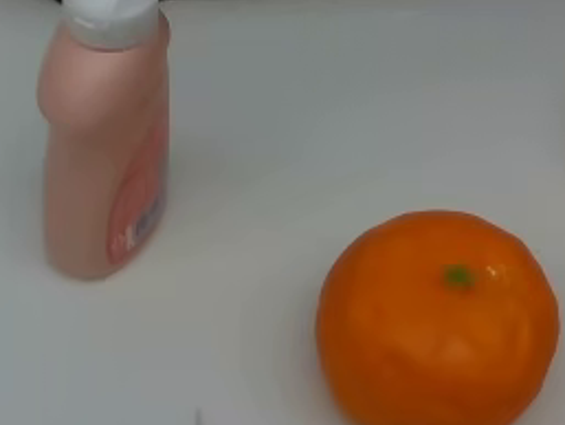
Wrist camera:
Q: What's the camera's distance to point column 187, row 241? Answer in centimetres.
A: 46.2 centimetres
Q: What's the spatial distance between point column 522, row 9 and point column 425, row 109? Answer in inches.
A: 2.7 inches
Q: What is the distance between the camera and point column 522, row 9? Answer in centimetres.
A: 54.9 centimetres
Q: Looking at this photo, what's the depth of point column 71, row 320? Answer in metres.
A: 0.436 metres
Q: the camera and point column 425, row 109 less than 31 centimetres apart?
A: no
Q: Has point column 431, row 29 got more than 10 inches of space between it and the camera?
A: yes
